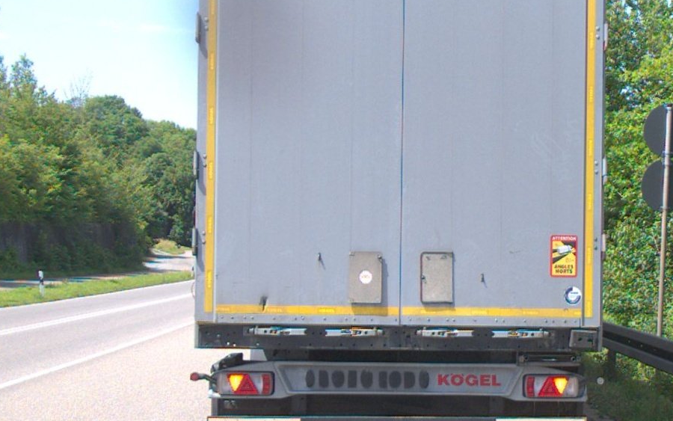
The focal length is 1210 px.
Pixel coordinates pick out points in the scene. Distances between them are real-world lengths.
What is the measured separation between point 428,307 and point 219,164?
1534 mm

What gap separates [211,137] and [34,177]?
69426mm

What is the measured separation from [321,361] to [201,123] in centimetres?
236

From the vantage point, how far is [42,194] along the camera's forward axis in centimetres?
7608

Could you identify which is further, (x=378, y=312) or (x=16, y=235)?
(x=16, y=235)

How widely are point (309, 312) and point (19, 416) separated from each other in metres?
5.62

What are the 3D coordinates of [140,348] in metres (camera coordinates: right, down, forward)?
(-3.28, 2.21, 20.64)

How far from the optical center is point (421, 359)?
1174 cm

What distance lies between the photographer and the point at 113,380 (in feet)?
50.5

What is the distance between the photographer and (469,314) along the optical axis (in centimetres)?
740

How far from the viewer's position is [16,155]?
74.0 m

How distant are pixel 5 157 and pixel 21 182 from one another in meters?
2.19

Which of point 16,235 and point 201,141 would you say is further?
point 16,235

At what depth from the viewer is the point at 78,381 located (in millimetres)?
15237

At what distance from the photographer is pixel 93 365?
17.5 meters

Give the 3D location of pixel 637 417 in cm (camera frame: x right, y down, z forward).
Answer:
(272, 179, 1068)

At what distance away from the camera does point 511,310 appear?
7387mm

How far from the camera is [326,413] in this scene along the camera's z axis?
8348mm

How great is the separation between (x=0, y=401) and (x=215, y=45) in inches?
273

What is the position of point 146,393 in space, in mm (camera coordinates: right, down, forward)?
(-2163, 2003, 14034)
